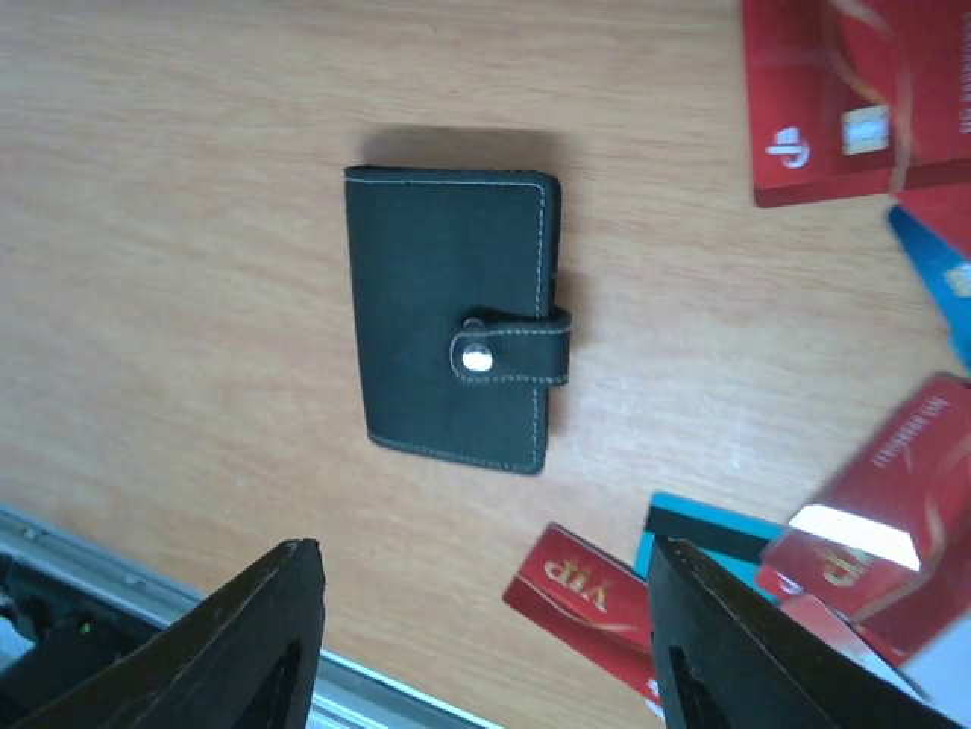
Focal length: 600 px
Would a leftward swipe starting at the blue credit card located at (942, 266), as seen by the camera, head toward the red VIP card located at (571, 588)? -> yes
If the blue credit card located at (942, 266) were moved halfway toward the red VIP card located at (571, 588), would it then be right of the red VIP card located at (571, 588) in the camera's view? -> yes
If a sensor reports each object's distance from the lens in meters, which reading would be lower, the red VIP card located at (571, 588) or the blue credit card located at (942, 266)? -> the blue credit card
